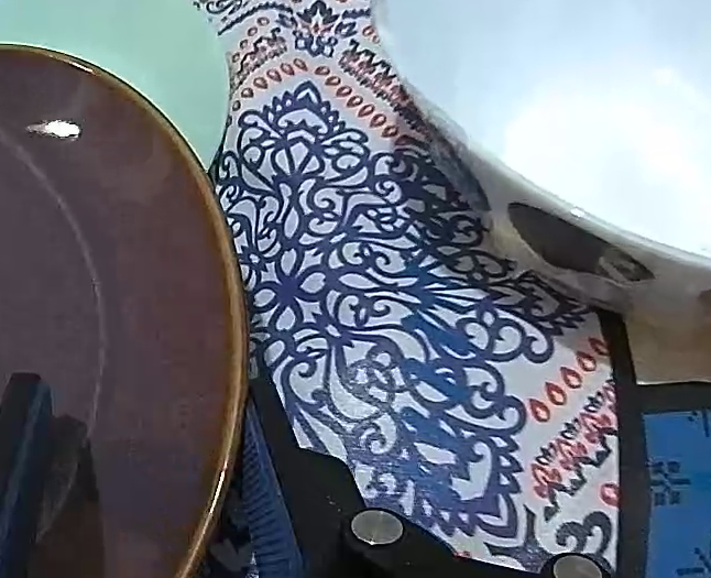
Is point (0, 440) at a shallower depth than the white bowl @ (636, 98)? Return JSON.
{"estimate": true}

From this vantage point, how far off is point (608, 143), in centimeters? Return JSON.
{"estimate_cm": 18.4}

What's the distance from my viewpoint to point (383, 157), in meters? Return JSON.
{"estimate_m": 0.179}

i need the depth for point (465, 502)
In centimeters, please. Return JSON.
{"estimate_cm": 12.6}

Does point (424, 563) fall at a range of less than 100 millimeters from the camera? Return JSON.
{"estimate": true}

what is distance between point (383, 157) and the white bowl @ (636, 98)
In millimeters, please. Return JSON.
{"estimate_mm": 83}

